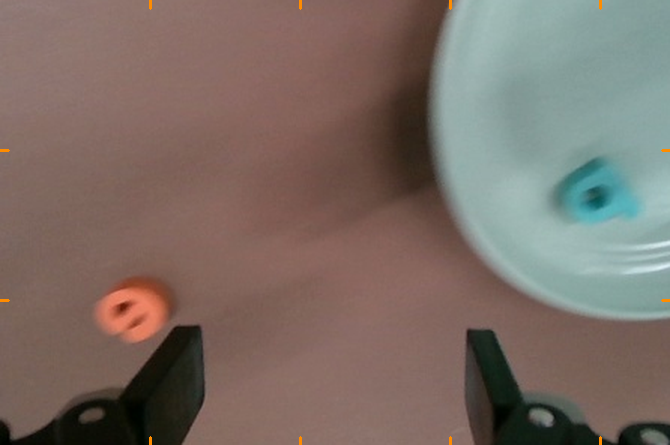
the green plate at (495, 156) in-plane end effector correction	2.2 inches right, then 1.8 inches up
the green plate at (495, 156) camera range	8.8 inches
